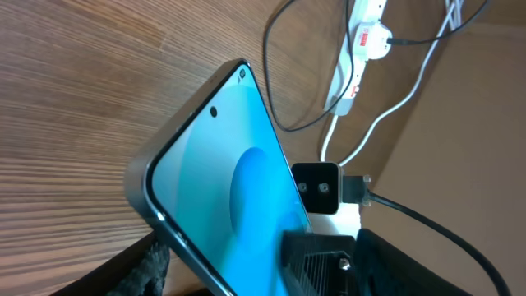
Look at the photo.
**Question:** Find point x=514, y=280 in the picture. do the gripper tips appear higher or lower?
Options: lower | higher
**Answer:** higher

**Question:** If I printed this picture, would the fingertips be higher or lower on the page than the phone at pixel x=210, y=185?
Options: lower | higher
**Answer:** lower

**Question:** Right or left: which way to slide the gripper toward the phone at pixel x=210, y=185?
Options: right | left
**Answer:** left

